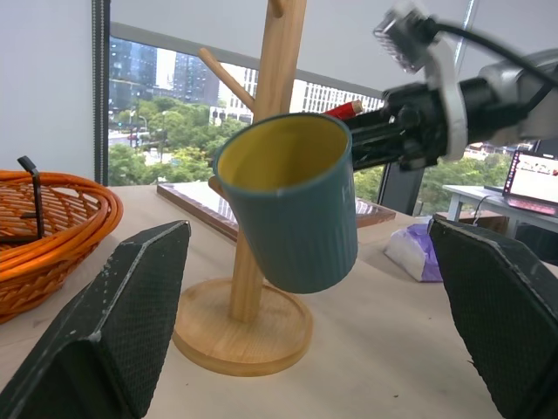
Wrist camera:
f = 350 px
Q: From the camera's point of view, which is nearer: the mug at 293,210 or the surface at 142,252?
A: The surface at 142,252.
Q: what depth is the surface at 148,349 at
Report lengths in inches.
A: 3 in.
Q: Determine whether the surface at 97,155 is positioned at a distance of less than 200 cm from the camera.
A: Yes.
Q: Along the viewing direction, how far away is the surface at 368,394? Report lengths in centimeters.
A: 23 cm.
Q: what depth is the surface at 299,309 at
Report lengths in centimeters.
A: 30 cm.
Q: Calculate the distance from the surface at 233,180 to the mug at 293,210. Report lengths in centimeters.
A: 5 cm.
